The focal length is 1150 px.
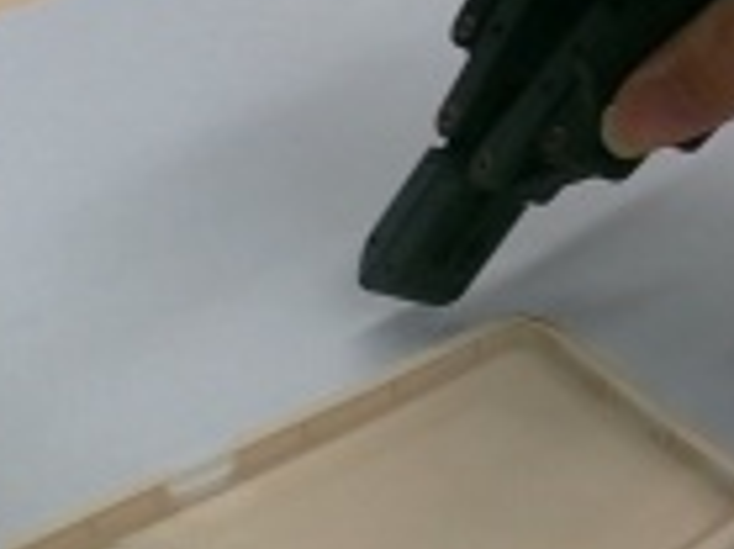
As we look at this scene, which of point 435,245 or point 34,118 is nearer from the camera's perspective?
point 435,245

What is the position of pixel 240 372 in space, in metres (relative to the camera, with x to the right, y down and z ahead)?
(-0.033, 0.025, 0.292)

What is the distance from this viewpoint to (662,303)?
1.081 ft

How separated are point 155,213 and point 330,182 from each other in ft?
0.186

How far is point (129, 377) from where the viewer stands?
287mm

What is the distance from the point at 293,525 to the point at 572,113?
10.8 cm

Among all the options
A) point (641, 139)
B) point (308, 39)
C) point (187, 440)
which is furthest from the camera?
point (308, 39)

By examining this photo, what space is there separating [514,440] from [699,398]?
0.052m

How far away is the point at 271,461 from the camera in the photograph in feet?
0.874

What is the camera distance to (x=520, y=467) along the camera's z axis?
0.274 metres

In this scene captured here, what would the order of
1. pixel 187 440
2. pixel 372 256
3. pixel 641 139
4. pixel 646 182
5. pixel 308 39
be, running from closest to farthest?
pixel 641 139 → pixel 187 440 → pixel 372 256 → pixel 646 182 → pixel 308 39

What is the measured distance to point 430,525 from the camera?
0.845 ft

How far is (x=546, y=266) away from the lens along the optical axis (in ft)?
1.109

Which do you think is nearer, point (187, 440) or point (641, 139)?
point (641, 139)

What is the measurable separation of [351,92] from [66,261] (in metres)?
0.131

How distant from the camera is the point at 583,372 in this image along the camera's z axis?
0.968 feet

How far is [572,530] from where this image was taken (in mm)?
261

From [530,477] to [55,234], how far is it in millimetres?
155

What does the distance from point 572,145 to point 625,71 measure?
0.069 ft

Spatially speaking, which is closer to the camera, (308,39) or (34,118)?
(34,118)

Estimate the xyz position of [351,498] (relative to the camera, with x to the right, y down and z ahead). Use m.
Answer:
(-0.004, 0.051, 0.262)

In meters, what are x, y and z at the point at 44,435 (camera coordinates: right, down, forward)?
(-0.078, 0.039, 0.269)

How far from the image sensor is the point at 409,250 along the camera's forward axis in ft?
0.961
